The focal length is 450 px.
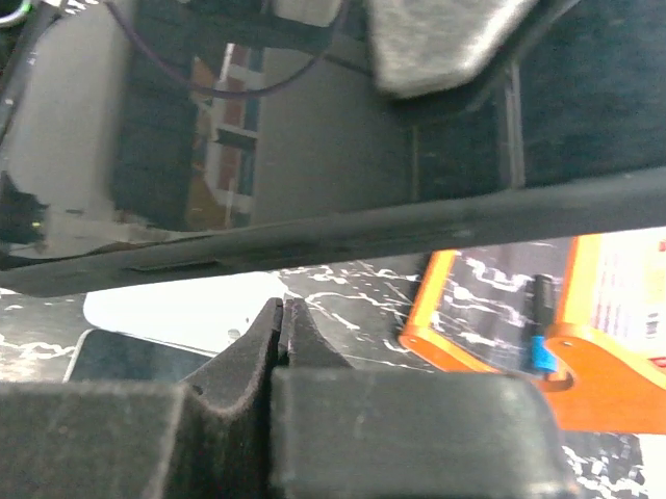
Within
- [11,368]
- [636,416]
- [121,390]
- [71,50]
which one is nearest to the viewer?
[121,390]

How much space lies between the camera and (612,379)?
0.331 metres

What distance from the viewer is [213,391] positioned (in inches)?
2.78

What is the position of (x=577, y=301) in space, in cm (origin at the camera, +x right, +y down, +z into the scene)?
(17.3, 3.8, 32.9)

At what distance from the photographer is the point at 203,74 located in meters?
0.082

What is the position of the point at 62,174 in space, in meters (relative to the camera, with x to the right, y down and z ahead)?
(-0.055, -0.015, 0.088)

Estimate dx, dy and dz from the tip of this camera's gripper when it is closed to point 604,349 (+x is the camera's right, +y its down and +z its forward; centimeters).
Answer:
(19.5, 4.7, 15.7)

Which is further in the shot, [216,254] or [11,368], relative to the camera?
[11,368]

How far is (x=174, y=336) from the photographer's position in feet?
1.165

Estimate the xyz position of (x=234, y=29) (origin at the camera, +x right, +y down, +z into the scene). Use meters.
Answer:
(-0.018, -0.041, 0.083)

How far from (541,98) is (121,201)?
0.069 meters

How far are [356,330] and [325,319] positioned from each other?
0.108 ft

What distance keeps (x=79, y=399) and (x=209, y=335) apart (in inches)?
13.87

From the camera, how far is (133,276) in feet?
0.254

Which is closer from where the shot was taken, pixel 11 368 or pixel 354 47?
pixel 354 47

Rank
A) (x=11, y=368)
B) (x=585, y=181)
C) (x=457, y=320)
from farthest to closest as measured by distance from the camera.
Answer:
(x=457, y=320) → (x=11, y=368) → (x=585, y=181)

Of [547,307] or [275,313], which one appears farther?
[547,307]

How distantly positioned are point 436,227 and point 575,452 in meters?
0.545

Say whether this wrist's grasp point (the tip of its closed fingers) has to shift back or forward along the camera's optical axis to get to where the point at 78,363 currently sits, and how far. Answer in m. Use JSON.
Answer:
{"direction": "forward", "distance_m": 0.174}

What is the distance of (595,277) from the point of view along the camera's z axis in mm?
345

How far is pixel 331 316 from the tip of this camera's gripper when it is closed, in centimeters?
27.7

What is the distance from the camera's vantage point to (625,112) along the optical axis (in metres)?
0.053

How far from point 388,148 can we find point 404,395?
3.8 centimetres

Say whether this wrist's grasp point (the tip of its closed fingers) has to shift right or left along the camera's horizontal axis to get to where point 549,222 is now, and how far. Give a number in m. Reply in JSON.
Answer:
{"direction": "right", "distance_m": 0.043}

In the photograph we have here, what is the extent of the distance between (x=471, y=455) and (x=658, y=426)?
1.404ft

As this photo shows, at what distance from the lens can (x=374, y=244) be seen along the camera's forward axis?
6.3 centimetres

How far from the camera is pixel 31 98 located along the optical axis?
0.333ft
